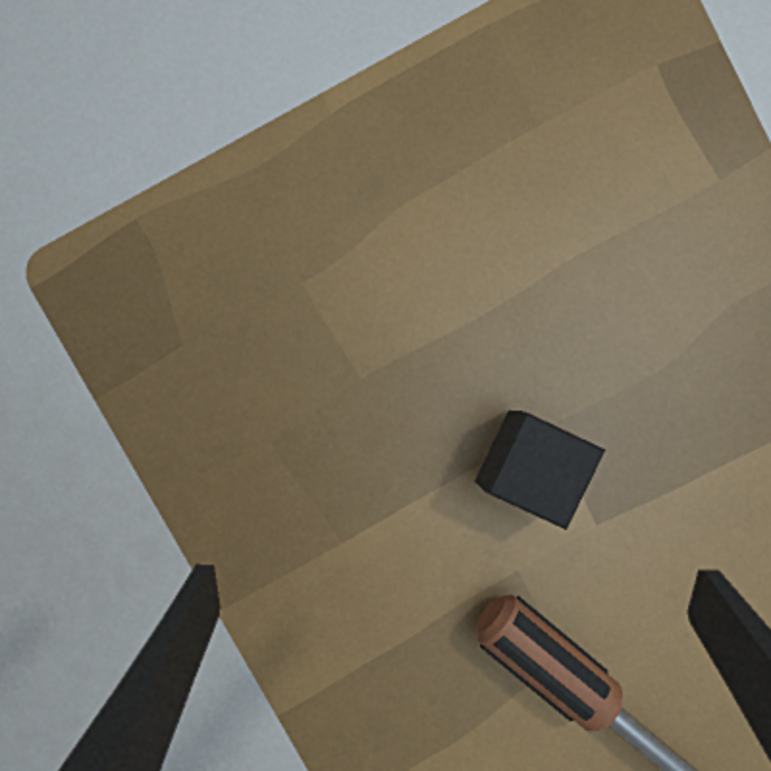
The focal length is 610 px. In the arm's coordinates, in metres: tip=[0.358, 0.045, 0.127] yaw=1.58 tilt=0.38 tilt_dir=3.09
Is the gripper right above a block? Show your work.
Block: at (538, 467)
Spot straight below the gripper: (418, 483)
Gap right in the picture ~ 0.042 m
Gap up in the picture ~ 0.011 m
Picture right, in the arm's axes = (cos(yaw), sin(yaw)) = (cos(1.58), sin(1.58)) = (-0.009, 1.000)
Picture up, in the arm's axes = (-sin(yaw), cos(yaw)) = (-1.000, -0.009)
Move = gap right * picture right + gap up * picture up = 0.042 * (-0.009, 1.000) + 0.011 * (-1.000, -0.009) = (-0.011, 0.042) m
Goal = tip + move = (0.358, 0.045) + (-0.011, 0.042) = (0.347, 0.087) m
Length of the move = sqrt((-0.011)**2 + 0.042**2) = 0.043 m
Lined up (within 0.02 m)? 0.043 >= 0.02, so no
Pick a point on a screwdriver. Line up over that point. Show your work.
Screwdriver: at (588, 694)
Spot straight below the gripper: (418, 483)
Gap right in the picture ~ 0.065 m
Gap up in the picture ~ -0.079 m
Picture right, in the arm's axes = (cos(yaw), sin(yaw)) = (cos(1.58), sin(1.58)) = (-0.009, 1.000)
Picture up, in the arm's axes = (-sin(yaw), cos(yaw)) = (-1.000, -0.009)
Move = gap right * picture right + gap up * picture up = 0.065 * (-0.009, 1.000) + (-0.079) * (-1.000, -0.009) = (0.078, 0.066) m
Goal = tip + move = (0.358, 0.045) + (0.078, 0.066) = (0.436, 0.111) m
Length of the move = sqrt(0.078**2 + 0.066**2) = 0.102 m
Already lined up (within 0.02 m)? 0.102 >= 0.02, so no
